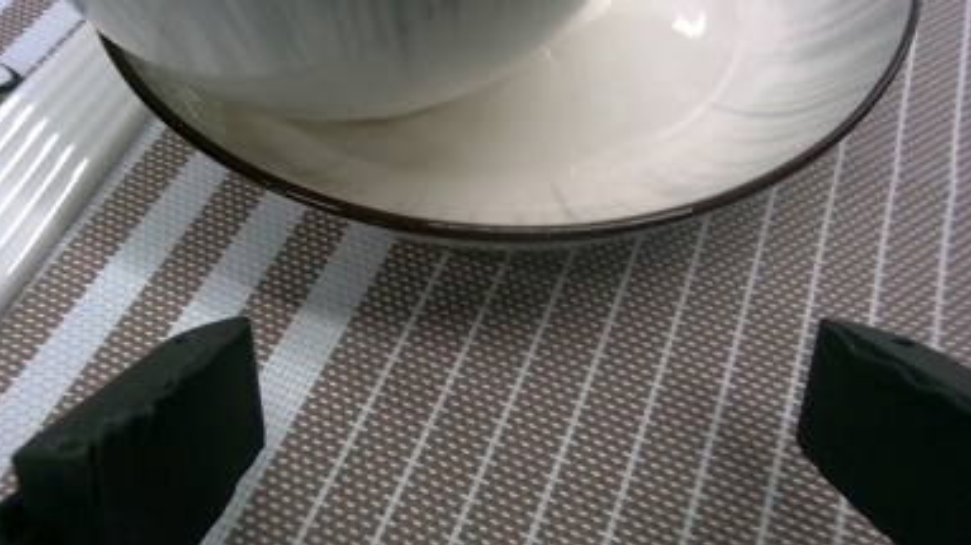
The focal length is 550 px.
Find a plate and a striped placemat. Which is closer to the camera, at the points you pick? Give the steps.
Plate: pixel (683, 97), depth ≈ 13.1 cm
Striped placemat: pixel (533, 401), depth ≈ 10.9 cm
Compare the depths: 10.9 < 13.1
Closer to the camera: striped placemat
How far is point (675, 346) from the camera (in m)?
0.114
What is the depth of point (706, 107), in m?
0.128
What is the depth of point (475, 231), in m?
0.087
